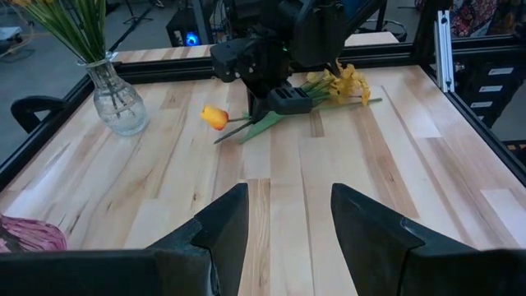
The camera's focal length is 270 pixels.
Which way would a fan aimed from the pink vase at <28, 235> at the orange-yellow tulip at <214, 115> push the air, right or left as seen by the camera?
Right
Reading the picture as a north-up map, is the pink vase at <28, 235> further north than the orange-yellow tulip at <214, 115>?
No
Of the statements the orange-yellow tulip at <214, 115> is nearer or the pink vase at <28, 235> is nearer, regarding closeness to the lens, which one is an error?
The orange-yellow tulip is nearer
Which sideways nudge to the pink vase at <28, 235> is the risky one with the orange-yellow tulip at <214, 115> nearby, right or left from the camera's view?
Right
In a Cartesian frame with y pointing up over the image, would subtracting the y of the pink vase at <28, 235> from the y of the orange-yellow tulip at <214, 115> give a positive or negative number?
Positive
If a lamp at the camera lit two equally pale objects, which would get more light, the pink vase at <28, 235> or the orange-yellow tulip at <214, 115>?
The pink vase
